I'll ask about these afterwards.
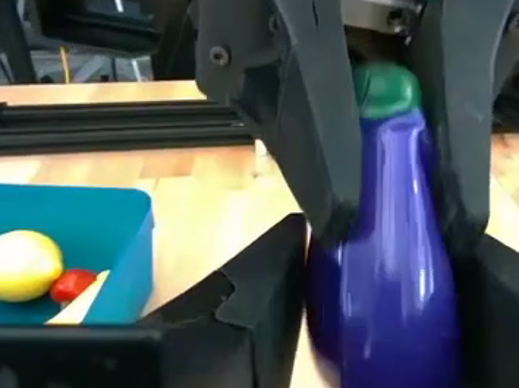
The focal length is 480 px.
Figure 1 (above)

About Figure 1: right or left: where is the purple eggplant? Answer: Right
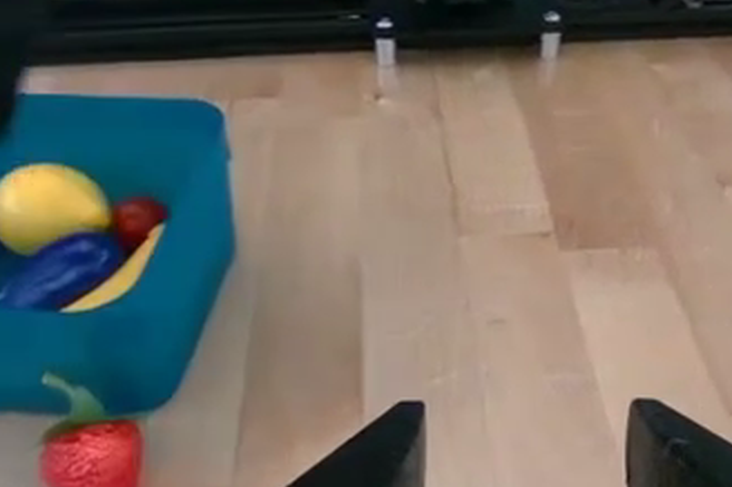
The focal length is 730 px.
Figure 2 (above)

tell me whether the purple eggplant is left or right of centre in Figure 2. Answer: Left
